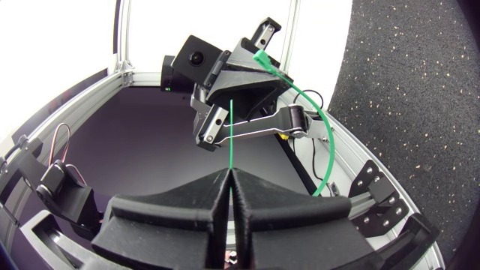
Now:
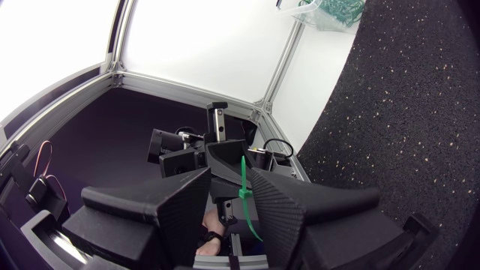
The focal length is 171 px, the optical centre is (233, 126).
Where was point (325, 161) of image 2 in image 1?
[358, 106]
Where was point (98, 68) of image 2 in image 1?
[106, 69]
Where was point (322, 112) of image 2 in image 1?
[342, 62]
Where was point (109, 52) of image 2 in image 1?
[114, 52]
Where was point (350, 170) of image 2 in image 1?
[385, 106]
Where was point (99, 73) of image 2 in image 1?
[107, 74]
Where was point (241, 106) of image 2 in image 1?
hidden
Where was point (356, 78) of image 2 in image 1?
[365, 23]
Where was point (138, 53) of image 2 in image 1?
[144, 48]
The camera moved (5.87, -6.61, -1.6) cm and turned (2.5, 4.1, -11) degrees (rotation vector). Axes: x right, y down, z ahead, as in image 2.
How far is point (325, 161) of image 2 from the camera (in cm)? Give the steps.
Same point in image 1: (358, 106)
Lens distortion: too large to triangulate
Estimated depth ≈ 38.1 cm
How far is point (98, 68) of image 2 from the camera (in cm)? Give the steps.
Same point in image 1: (106, 69)
Lens distortion: too large to triangulate
Estimated depth ≈ 51.9 cm
